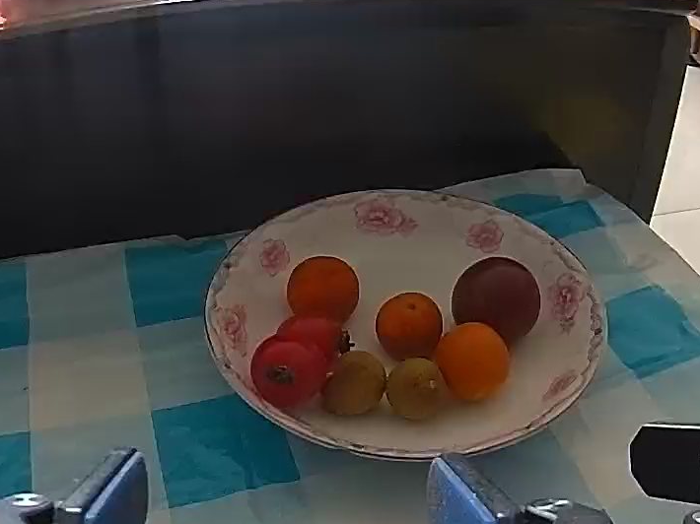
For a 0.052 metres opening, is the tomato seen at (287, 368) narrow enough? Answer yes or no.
yes
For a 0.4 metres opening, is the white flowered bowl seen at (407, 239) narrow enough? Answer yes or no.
yes
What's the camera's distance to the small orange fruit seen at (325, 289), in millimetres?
It's about 340 millimetres away.
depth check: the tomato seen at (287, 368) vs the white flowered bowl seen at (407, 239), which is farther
The white flowered bowl sits farther back.
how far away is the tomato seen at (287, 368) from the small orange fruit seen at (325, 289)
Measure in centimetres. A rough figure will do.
Approximately 7 centimetres.
